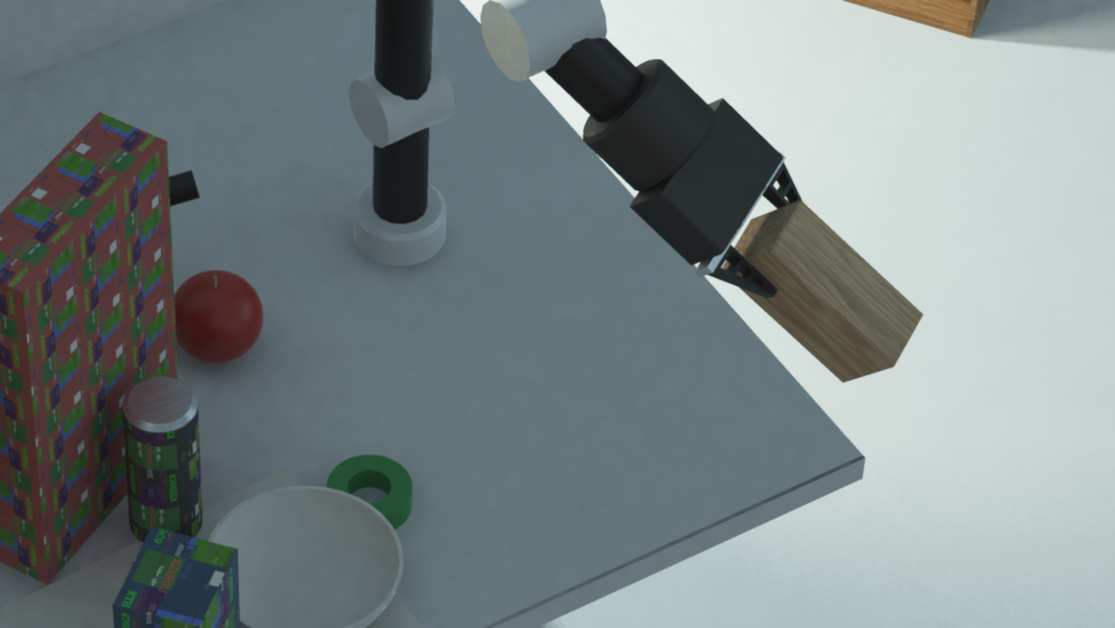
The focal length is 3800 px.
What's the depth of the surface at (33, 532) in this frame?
about 269 centimetres
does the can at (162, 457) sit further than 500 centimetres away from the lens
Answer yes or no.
no
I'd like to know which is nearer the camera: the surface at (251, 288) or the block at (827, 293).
the block at (827, 293)
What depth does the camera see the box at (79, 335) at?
about 261 centimetres
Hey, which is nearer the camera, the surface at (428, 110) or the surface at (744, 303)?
the surface at (428, 110)
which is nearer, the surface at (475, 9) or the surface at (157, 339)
the surface at (157, 339)
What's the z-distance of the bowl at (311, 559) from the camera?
about 275 centimetres
